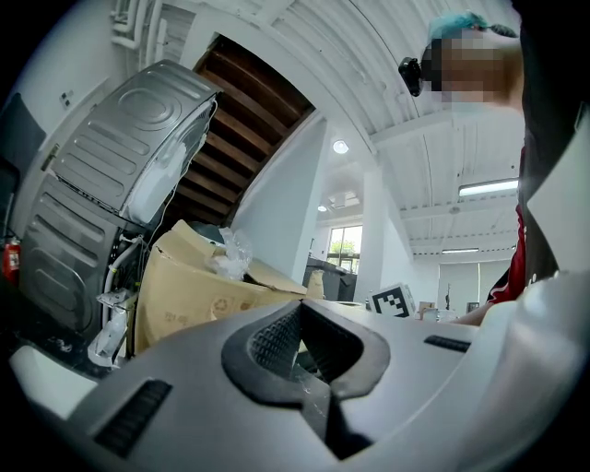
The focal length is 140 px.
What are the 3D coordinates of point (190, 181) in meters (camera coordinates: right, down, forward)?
(-1.374, -0.682, 1.481)

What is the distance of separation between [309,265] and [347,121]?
1452mm

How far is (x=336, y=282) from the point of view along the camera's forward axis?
1223mm

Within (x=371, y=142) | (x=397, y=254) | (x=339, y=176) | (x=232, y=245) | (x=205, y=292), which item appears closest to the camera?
(x=205, y=292)

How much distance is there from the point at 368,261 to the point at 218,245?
140.0 centimetres

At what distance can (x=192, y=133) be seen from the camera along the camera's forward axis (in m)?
0.571

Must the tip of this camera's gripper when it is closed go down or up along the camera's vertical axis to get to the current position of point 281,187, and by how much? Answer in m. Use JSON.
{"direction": "up", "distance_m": 0.493}

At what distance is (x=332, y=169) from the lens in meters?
2.790

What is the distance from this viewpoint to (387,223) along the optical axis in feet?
4.602

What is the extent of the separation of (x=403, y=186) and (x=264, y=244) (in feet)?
8.406

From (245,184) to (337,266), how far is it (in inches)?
60.26

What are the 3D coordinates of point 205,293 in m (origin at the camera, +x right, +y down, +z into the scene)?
(-0.209, 0.137, 0.270)

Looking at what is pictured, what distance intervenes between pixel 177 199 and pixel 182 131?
1626 mm

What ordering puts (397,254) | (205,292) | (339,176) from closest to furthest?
(205,292) < (339,176) < (397,254)

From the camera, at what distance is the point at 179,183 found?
148.7cm

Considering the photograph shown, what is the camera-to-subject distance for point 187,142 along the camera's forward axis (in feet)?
1.932

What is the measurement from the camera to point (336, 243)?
3.947 m

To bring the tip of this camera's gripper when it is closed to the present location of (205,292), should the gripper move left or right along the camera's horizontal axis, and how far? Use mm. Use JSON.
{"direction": "left", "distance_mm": 216}

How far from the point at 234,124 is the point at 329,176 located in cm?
227.7

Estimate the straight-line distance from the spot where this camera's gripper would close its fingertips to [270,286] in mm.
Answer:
304

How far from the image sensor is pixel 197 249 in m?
0.652

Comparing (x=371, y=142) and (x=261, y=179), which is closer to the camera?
(x=371, y=142)

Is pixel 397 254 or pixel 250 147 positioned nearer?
pixel 250 147

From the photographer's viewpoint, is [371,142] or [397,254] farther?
[397,254]

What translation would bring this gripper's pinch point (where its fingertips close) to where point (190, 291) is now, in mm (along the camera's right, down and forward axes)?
(-244, 76, 142)

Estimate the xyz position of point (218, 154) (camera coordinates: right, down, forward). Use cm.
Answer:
(-92.3, -94.4, 139.7)

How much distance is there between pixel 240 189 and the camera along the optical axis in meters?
1.784
